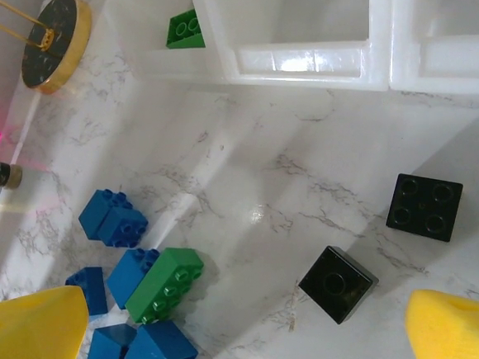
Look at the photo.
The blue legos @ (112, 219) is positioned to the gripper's left.
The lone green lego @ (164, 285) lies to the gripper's left.
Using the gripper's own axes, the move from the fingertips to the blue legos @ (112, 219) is 12.2 cm left, 8.3 cm down and 18.1 cm forward.
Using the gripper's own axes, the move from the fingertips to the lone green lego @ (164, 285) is 6.2 cm left, 10.4 cm down and 12.1 cm forward.
